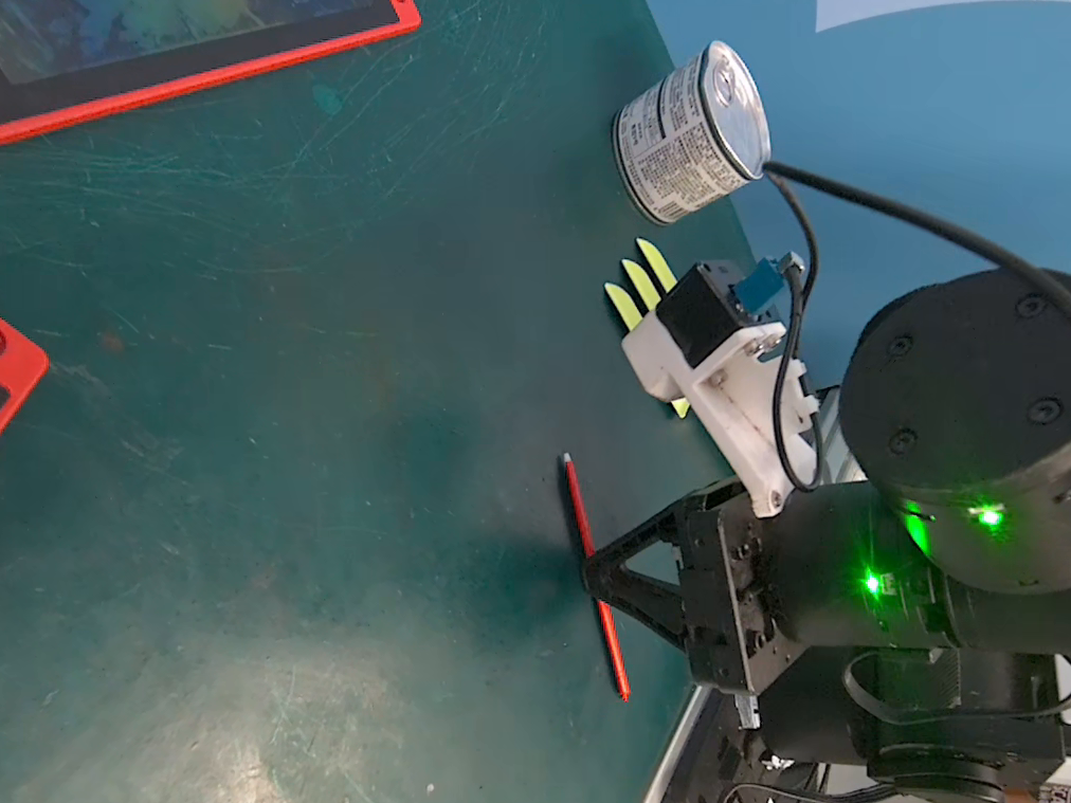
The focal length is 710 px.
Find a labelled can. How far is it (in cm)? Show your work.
Pixel: (688, 129)
Endpoints: (620, 169), (759, 98)
Size in the image = √((759 − 620)² + (169 − 98)²) = 156 px
Actual size ≈ 8.9 cm
Distance from the camera = focal length × actual size / size in the image = 710 × 8.9 / 156 = 40.5 cm
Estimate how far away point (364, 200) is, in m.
0.29
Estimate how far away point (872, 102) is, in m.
0.49
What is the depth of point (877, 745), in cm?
35.6
